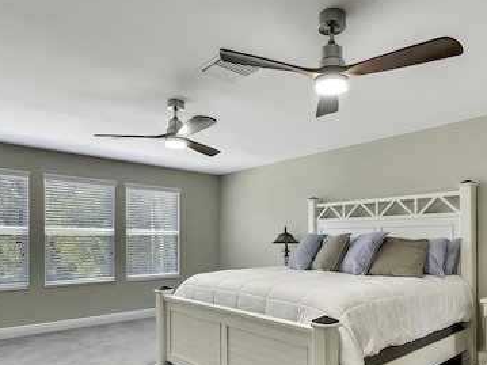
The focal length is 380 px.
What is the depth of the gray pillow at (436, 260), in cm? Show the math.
Endpoints: (438, 237), (434, 276)
Physical span ≈ 35.3 cm
Span in pixels = sqrt((438 - 434)^2 + (276 - 237)^2) = 39 px
Distance = focal length * physical span / span in pixels = 380 * 35.3 / 39 = 343.9 cm
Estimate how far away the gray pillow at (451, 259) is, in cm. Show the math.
Endpoints: (455, 238), (449, 275)
Physical span ≈ 35.2 cm
Span in pixels = sqrt((455 - 449)^2 + (275 - 238)^2) = 37 px
Distance = focal length * physical span / span in pixels = 380 * 35.2 / 37 = 361.5 cm
